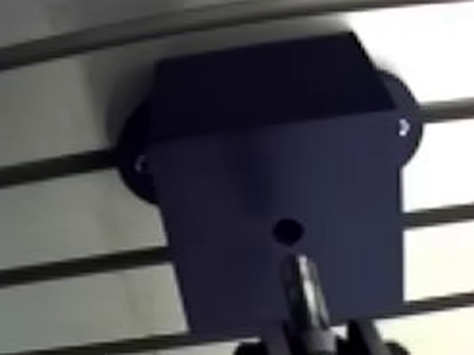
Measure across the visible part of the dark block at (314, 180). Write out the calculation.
Physical span ≈ 7.6 cm
Endpoints: (156, 205), (406, 166)
Span in the image = √((406 - 156)² + (205 - 166)²) = 253 px
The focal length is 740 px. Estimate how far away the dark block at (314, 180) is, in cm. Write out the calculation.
Distance = focal length × physical span / span in the image = 740 × 7.6 / 253 = 22.2 cm
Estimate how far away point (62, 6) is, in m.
0.251
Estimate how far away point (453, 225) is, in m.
0.308
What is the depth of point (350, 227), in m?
0.225
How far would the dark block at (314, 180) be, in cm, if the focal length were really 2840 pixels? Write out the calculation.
Distance = focal length × physical span / span in the image = 2840 × 7.6 / 253 = 85.3 cm
